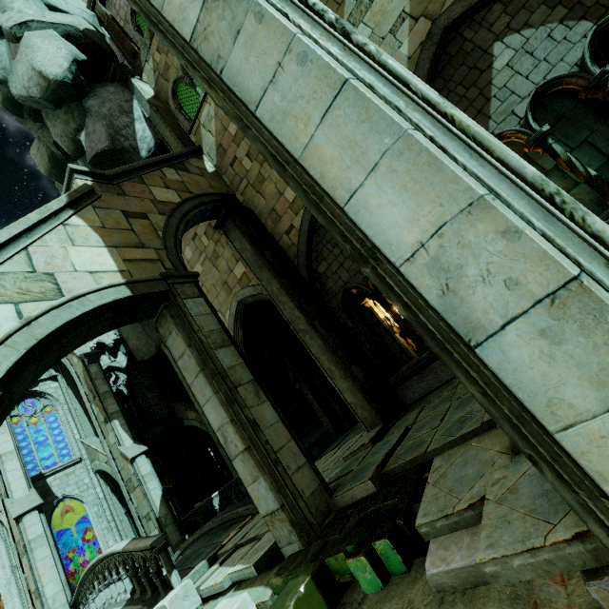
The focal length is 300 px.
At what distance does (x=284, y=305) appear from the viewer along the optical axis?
7770 mm

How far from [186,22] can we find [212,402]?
4454 millimetres

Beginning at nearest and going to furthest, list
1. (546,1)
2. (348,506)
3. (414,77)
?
(414,77), (348,506), (546,1)

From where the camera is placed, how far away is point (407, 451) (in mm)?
4277

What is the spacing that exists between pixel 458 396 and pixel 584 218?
4.48 meters

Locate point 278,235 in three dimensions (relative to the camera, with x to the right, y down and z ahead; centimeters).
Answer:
(-76, -201, 888)

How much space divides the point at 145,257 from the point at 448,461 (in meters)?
5.59

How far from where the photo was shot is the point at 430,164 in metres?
1.29

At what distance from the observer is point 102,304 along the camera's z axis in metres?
4.42

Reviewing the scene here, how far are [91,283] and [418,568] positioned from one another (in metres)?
5.30

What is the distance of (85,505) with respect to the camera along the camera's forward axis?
57.8 ft

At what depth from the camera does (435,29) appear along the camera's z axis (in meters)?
5.91

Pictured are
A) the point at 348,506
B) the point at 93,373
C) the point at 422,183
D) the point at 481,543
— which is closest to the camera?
the point at 422,183

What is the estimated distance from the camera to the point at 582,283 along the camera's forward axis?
1057 millimetres

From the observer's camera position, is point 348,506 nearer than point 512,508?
No

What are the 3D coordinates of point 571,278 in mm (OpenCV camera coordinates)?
(940, -92, 1072)

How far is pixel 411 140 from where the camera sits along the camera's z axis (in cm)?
132

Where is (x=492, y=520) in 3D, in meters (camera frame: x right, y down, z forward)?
(1.18, 1.36, 1.92)

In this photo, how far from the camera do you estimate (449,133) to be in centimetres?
136

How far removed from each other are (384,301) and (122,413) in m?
16.3

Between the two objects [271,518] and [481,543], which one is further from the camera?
[271,518]

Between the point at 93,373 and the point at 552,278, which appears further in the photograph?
the point at 93,373

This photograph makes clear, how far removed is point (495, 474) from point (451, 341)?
1632mm
